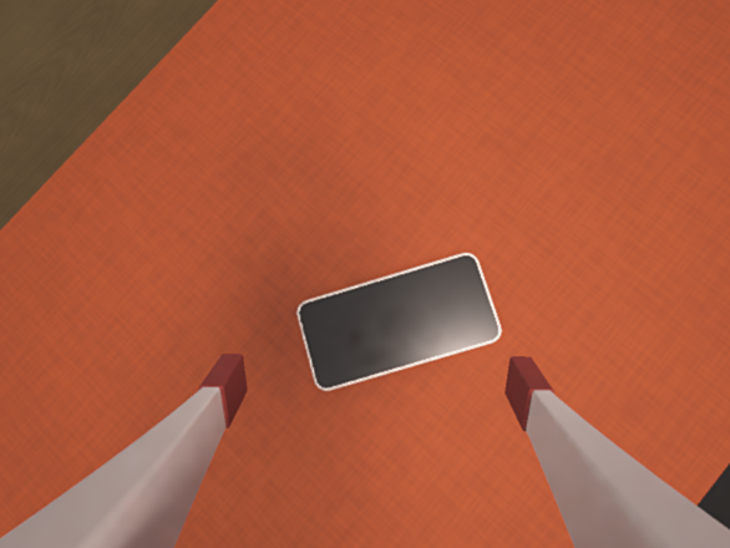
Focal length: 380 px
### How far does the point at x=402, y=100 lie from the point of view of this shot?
321 millimetres

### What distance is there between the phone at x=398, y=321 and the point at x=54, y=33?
517 millimetres

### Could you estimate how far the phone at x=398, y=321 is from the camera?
292 millimetres

